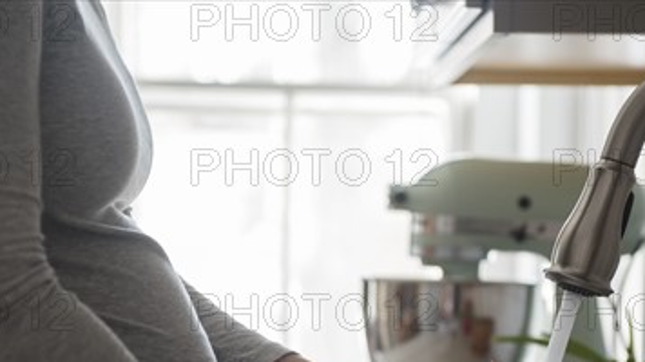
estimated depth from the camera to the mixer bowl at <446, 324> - 2.8 meters
